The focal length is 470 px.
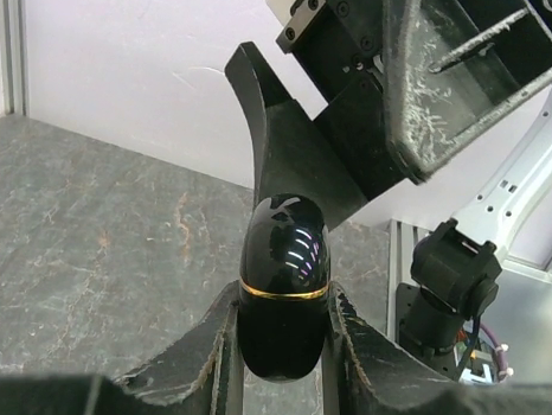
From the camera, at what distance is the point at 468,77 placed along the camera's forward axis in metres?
0.145

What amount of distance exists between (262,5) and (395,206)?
15.67 inches

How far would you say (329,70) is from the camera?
22.9cm

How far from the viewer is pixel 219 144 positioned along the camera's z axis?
833mm

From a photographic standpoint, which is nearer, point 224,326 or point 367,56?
point 224,326

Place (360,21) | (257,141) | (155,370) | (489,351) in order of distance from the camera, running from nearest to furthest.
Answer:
(155,370) → (360,21) → (257,141) → (489,351)

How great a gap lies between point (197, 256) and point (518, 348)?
1.430 feet

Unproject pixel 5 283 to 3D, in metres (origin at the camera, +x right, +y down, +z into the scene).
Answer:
(-0.281, 0.080, 0.484)

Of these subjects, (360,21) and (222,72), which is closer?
(360,21)

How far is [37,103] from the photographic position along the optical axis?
886 mm

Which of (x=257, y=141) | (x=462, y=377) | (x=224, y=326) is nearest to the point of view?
(x=224, y=326)

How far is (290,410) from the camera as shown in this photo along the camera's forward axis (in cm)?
42.3

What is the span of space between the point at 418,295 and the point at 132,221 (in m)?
0.388

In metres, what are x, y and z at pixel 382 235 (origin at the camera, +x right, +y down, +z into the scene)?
(0.179, 0.047, 0.776)

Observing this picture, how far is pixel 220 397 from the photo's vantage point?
0.078m

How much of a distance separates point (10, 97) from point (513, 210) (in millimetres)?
861

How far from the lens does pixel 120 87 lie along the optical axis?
32.86 inches

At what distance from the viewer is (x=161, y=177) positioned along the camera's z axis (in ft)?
2.527

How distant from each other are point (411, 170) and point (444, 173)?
715 millimetres

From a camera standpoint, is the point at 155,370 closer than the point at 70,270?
Yes

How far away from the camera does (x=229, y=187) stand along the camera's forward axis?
79.5cm

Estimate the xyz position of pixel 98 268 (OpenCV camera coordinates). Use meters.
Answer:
(-0.205, 0.071, 0.540)

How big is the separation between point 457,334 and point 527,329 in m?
0.144
